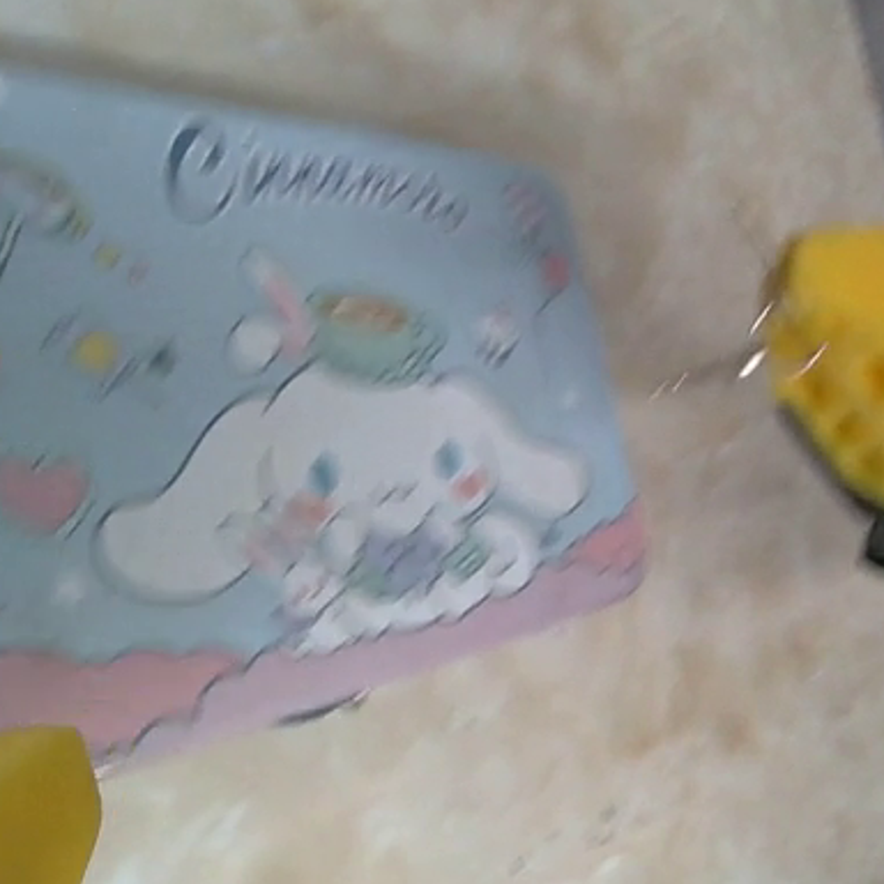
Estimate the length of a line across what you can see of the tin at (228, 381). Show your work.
True size ≈ 13.1 cm
Endpoints: (178, 96), (289, 722)
Size in pixels = √((289 - 178)² + (722 - 96)²) = 636 px
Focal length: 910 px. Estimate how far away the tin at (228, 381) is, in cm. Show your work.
Distance = focal length × true size / size in pixels = 910 × 13.1 / 636 = 18.7 cm
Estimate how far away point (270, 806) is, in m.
0.25
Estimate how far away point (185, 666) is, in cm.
16.6
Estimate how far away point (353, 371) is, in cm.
20.7
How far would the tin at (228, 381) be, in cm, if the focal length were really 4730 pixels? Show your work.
Distance = focal length × true size / size in pixels = 4730 × 13.1 / 636 = 97.4 cm
